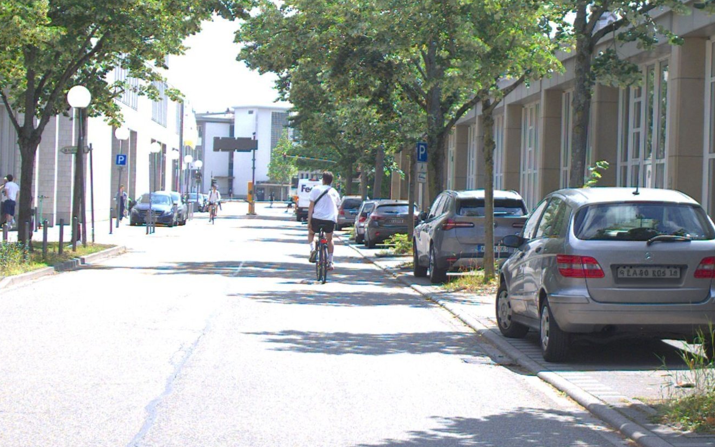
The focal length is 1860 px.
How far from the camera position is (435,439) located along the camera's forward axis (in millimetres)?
11483

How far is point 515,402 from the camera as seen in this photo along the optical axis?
13804mm

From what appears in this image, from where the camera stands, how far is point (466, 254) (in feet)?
105

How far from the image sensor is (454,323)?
21.9m

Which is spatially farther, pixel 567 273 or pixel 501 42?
pixel 501 42

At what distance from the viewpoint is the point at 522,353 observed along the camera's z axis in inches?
725

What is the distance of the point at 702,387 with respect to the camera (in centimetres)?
1480

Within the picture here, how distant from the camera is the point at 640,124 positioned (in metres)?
37.5

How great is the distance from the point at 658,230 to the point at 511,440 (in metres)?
5.79

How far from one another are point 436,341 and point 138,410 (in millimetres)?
7463

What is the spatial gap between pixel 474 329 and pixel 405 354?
3.27m

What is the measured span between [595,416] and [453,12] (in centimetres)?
1672

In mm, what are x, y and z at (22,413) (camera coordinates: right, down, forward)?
(-2199, 1238, 12212)

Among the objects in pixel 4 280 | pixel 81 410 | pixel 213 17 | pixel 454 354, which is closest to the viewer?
pixel 81 410

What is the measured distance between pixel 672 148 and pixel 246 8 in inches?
423

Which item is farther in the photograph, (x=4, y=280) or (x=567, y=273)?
(x=4, y=280)

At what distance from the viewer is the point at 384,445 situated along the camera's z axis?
441 inches

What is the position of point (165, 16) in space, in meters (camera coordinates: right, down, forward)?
(-4.26, -4.57, 41.32)

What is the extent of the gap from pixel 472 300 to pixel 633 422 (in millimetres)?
13446

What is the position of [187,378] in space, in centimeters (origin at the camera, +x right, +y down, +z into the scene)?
(-134, 121, 1461)

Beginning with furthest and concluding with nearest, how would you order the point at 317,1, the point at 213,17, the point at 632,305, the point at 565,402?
the point at 213,17
the point at 317,1
the point at 632,305
the point at 565,402

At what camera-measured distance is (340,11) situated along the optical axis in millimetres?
38000
